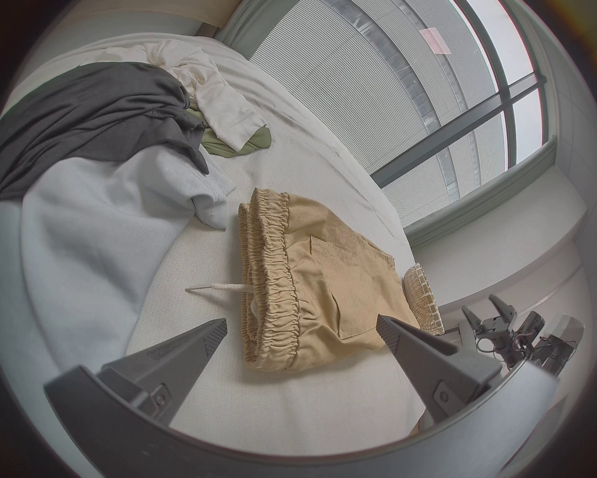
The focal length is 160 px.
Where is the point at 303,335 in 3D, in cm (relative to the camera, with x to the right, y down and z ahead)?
(0.4, 7.2, 11.0)

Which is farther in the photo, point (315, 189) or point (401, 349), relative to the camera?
point (315, 189)

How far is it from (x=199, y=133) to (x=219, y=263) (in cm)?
15.3

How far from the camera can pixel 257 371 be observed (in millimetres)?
111

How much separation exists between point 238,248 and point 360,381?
0.25 m

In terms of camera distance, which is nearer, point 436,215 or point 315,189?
point 315,189

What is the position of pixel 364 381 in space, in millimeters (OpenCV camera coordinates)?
(103, 220, 186)

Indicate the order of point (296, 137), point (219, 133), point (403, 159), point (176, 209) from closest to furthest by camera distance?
1. point (176, 209)
2. point (219, 133)
3. point (296, 137)
4. point (403, 159)

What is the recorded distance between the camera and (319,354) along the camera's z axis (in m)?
0.12

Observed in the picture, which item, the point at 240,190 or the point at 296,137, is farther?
the point at 296,137

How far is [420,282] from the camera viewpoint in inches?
16.25

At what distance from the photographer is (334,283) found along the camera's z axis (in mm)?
180

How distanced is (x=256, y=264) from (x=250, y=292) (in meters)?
0.03

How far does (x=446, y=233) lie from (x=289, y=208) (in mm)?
2192

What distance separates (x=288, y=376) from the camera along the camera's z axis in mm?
124

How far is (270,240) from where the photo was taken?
12.6 cm

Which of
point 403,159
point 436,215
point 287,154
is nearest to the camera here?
point 287,154

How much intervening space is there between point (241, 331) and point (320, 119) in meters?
1.27

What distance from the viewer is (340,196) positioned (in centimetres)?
40.2

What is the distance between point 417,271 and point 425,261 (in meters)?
1.61

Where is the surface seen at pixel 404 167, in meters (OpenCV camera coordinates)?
(0.865, -0.587, 1.101)

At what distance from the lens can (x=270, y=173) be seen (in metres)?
0.24

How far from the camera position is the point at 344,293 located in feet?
0.58
